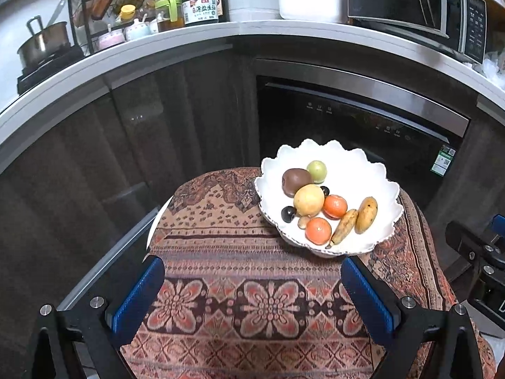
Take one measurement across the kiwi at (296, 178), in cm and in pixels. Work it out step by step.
Actual span ≈ 6.2 cm
Edges: (282, 189), (307, 171)
Span in pixels = √((307 - 282)² + (189 - 171)²) = 31 px
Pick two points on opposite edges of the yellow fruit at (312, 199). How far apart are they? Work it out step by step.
Actual span ≈ 5.9 cm
Edges: (295, 208), (324, 193)
Span in pixels = √((324 - 295)² + (208 - 193)²) = 33 px
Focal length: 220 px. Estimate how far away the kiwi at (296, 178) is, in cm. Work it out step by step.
Depth = focal length · actual span / span in pixels = 220 · 6.2 / 31 = 44.0 cm
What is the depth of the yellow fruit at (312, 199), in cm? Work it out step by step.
Depth = focal length · actual span / span in pixels = 220 · 5.9 / 33 = 39.3 cm
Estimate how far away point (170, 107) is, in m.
0.43
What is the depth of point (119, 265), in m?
0.45
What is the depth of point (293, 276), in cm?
32.8
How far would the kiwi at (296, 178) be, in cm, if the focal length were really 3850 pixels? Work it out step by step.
Depth = focal length · actual span / span in pixels = 3850 · 6.2 / 31 = 770.0 cm
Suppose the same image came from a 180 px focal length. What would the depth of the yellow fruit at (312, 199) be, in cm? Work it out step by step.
Depth = focal length · actual span / span in pixels = 180 · 5.9 / 33 = 32.2 cm
